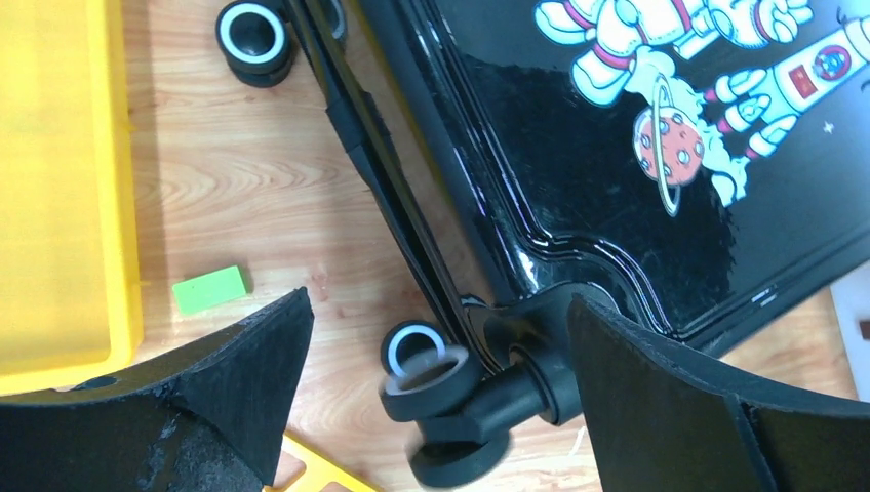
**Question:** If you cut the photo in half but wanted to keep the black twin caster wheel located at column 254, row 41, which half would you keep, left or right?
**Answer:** Left

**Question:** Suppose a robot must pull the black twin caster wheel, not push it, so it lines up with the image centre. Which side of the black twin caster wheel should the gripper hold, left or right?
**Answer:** Right

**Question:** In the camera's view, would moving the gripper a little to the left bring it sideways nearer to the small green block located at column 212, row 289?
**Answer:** Yes

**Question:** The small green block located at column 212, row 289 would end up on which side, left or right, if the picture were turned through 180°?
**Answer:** Right

